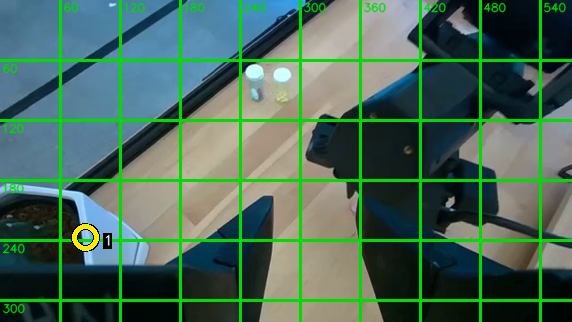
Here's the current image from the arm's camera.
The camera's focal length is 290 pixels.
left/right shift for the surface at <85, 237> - Left: 20cm.
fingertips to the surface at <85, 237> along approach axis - 12cm.
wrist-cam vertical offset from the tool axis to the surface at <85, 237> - Down: 10cm.
